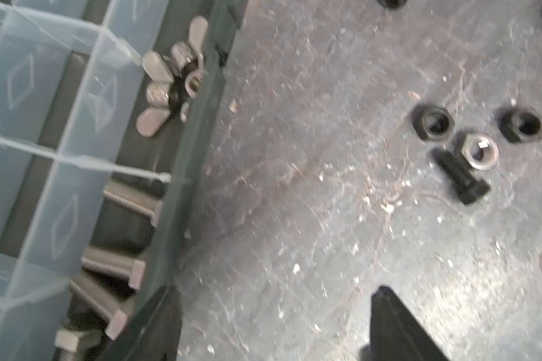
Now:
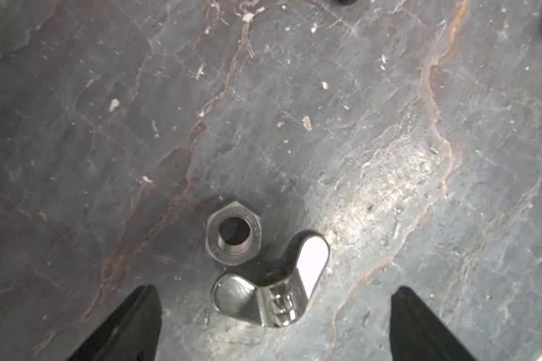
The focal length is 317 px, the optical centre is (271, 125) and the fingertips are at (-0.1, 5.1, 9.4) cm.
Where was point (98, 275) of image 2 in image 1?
out of view
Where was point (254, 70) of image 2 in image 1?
[395, 249]
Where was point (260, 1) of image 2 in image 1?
[398, 197]
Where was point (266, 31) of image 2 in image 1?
[403, 219]
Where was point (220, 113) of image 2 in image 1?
[370, 280]
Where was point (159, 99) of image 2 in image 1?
[327, 267]
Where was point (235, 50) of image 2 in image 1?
[381, 233]
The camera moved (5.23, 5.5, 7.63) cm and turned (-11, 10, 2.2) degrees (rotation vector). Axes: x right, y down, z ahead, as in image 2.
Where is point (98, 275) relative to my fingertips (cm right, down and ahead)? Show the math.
Same point in image 1: out of view, so can't triangulate
Estimated depth ≈ 14.0 cm
Right of the camera ≈ -7.7 cm
Down from the camera ≈ 6.2 cm
From the fingertips = (right, down, depth) - fingertips = (-7.7, 6.2, 14.0) - (-0.1, 5.1, 9.4) = (-7.6, 1.1, 4.6) cm
Would the fingertips close on that exact spot? no
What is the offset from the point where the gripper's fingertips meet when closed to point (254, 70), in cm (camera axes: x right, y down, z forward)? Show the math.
Same point in image 1: (395, 249)
Lens distortion: small, but non-square pixels can throw off triangulation
Estimated depth ≈ 14.9 cm
Right of the camera ≈ -0.8 cm
Down from the camera ≈ -2.4 cm
From the fingertips = (right, down, depth) - fingertips = (-0.8, -2.4, 14.9) - (-0.1, 5.1, 9.4) = (-0.7, -7.5, 5.5) cm
Would the fingertips close on that exact spot? no
